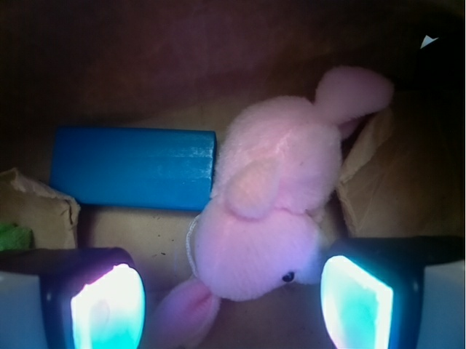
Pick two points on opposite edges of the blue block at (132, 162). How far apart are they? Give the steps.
True size ≈ 2.7 cm
Endpoints: (130, 207), (135, 128)
Size in the image = √((135 - 130)² + (207 - 128)²) = 79 px
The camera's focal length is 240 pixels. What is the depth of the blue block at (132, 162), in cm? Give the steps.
Depth = focal length · true size / size in the image = 240 · 2.7 / 79 = 8.2 cm
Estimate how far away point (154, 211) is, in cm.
9.2
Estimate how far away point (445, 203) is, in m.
0.079
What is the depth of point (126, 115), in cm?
9.4
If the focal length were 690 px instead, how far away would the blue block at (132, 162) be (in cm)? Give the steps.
Depth = focal length · true size / size in the image = 690 · 2.7 / 79 = 23.6 cm
